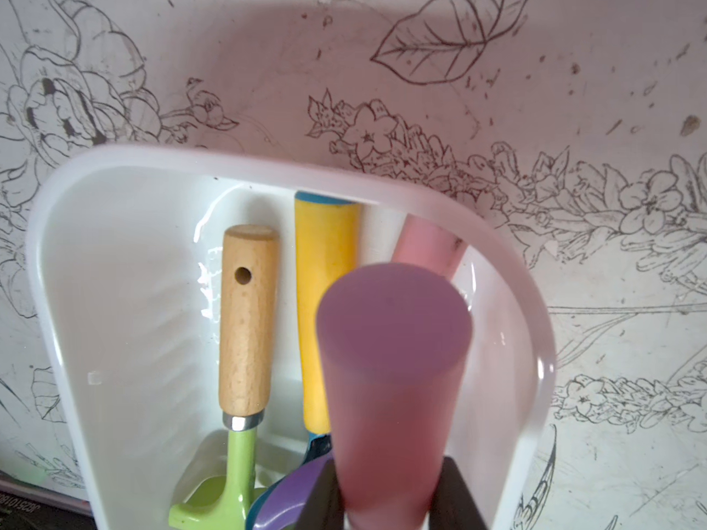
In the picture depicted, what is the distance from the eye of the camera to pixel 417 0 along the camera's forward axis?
12.9cm

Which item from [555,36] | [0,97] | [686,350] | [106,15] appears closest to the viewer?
[555,36]

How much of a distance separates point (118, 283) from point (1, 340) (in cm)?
17.2

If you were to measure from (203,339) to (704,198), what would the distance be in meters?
0.23

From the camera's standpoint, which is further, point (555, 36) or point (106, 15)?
point (106, 15)

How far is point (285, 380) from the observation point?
20.1cm

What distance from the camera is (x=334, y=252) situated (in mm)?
144

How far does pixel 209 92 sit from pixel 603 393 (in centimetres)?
21.2

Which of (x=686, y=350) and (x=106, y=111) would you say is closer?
(x=686, y=350)

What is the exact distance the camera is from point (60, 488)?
304 millimetres

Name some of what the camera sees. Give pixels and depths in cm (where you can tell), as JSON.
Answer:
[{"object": "storage box", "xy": [41, 266], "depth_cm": 12.7}, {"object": "rake", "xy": [392, 368]}]

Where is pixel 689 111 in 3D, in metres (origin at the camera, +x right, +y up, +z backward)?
(0.115, 0.049, -0.116)

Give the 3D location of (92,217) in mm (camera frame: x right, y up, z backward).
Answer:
(-84, 14, -129)

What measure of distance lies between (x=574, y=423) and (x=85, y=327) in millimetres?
210

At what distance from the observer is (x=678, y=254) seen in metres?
0.13

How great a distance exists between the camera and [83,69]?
0.17m

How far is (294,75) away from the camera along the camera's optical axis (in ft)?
0.49

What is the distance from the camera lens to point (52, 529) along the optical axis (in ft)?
1.00
